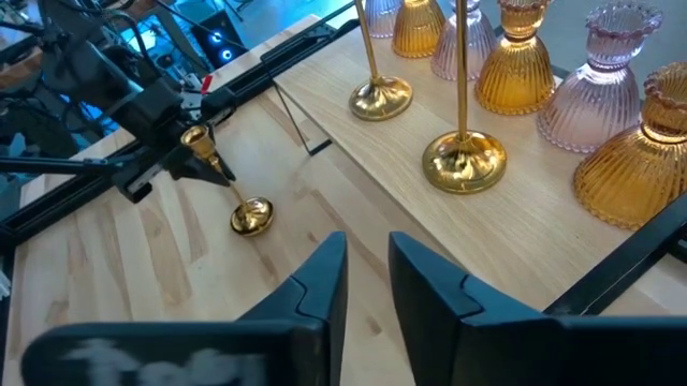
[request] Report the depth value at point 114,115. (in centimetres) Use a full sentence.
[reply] Point 114,115 has a depth from the camera of 40.0cm.
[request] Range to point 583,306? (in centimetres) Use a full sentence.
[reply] From the viewpoint of this photo, point 583,306 is 17.9cm away.
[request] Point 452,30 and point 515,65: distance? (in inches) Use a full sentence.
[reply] The straight-line distance between point 452,30 and point 515,65 is 3.1in.
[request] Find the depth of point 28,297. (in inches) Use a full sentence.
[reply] The camera is separated from point 28,297 by 21.4in.
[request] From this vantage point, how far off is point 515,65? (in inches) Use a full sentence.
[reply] The camera sees point 515,65 at a depth of 11.5in.
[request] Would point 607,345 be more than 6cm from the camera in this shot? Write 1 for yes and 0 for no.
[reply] 0
